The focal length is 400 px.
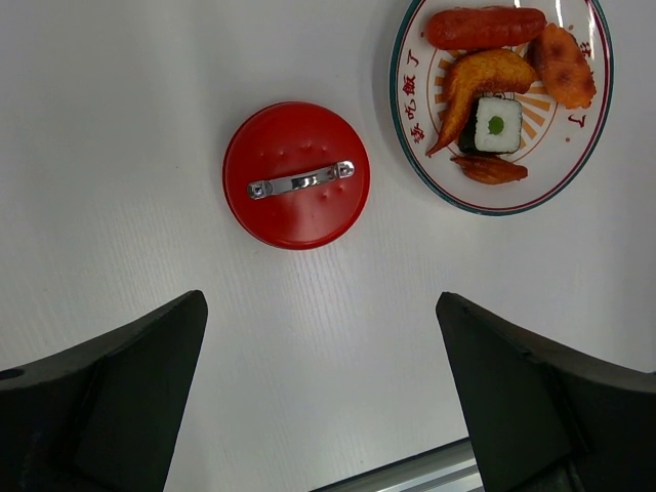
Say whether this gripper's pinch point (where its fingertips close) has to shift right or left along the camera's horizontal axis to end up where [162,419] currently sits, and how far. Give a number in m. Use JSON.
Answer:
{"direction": "left", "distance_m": 0.044}

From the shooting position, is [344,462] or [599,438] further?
[344,462]

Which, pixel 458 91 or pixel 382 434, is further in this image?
pixel 382 434

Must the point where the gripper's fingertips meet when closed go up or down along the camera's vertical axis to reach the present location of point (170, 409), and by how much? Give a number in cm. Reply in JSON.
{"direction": "down", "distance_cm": 2.7}

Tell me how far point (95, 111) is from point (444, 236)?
28.0cm

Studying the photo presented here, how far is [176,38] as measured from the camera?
0.267 metres

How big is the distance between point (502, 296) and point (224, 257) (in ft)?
0.835

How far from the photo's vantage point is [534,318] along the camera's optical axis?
387mm

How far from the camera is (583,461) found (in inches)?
2.67

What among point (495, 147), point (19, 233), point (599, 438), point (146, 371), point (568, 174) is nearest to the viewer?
point (599, 438)

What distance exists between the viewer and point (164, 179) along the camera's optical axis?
0.283 meters

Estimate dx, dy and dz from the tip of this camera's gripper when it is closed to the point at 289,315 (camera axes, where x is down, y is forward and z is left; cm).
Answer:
(3.4, 17.7, 3.1)

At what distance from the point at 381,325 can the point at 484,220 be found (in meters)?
0.129

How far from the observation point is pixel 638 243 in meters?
0.400

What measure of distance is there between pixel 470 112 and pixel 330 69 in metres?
0.112

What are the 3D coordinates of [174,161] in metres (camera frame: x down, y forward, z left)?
(-0.063, 0.282, 0.110)

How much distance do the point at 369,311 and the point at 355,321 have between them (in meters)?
0.015

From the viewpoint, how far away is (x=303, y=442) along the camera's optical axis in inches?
13.92

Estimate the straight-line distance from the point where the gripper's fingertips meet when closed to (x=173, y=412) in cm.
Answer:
6.2

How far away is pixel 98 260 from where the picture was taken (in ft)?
0.928

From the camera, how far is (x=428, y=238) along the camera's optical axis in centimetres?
34.2

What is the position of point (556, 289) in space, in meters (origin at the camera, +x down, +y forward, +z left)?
(0.039, 0.387, -0.221)

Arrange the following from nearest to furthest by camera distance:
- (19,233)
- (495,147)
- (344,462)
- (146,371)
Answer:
(146,371)
(19,233)
(495,147)
(344,462)

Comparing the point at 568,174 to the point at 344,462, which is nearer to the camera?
the point at 568,174

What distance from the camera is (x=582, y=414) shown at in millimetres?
67

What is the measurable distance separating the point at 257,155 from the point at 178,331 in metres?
0.178

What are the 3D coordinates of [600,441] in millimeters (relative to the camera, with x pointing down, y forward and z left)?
(31, 63, -43)
